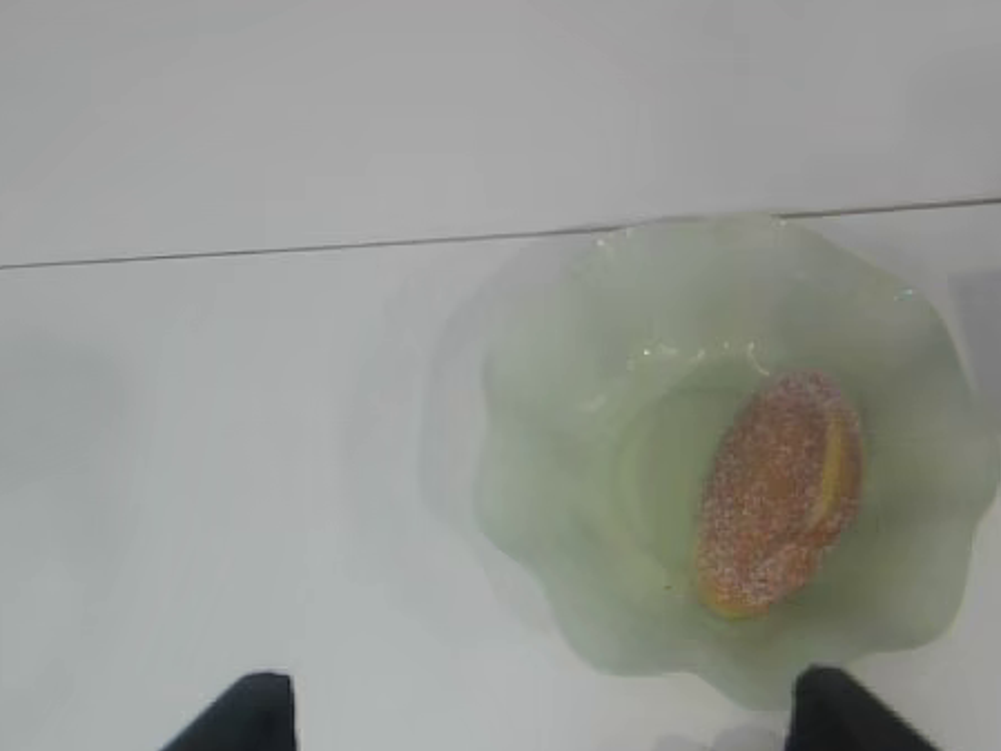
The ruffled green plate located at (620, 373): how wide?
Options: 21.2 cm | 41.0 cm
21.2 cm
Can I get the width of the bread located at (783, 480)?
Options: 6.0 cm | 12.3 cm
6.0 cm
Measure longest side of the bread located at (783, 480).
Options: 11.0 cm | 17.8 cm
11.0 cm
